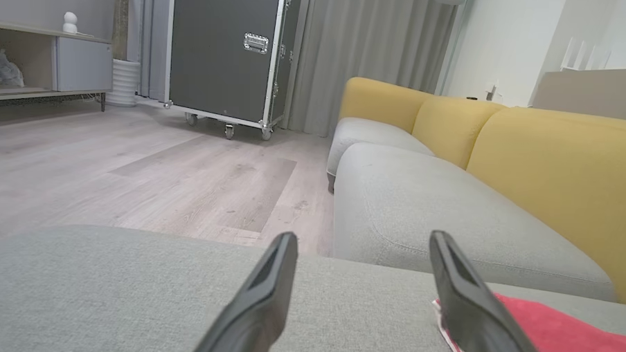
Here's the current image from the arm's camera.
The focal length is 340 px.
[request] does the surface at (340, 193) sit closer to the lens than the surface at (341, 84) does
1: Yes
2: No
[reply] 1
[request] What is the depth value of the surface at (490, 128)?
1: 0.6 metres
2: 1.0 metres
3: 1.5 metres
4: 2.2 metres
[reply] 3
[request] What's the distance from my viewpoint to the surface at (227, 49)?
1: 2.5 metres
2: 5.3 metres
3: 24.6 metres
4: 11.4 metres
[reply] 1
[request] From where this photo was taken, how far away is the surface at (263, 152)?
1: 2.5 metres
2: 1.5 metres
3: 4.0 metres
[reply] 1
